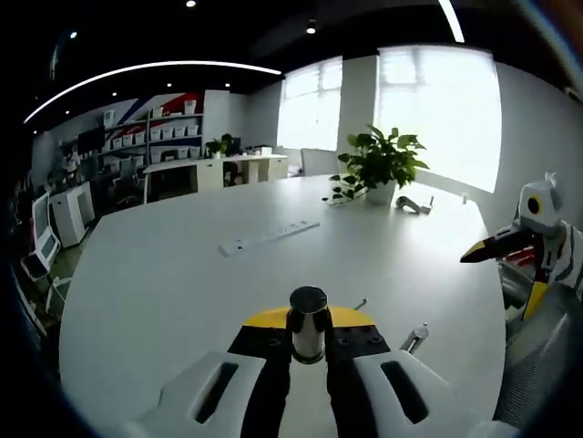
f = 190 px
### Work out how far the point at (358,144) is from the camera's viewpoint.
0.78 m

### The point at (414,100) closer than 1 m to the lens?
no

### Estimate, in the real 3D scene, the distance from the point at (270,128) to the point at (263,152).
1.04 m

### Camera-to-point at (275,302) range?
0.29 m

